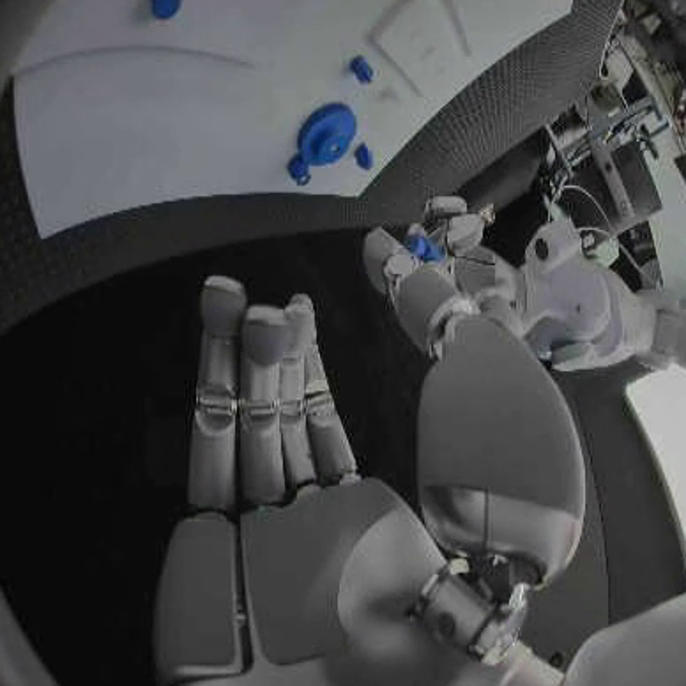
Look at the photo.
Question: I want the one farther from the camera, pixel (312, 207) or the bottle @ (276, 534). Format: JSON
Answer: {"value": null}

Question: Report the depth value at pixel (170, 161). Give it in mm. Format: JSON
Answer: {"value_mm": 133}

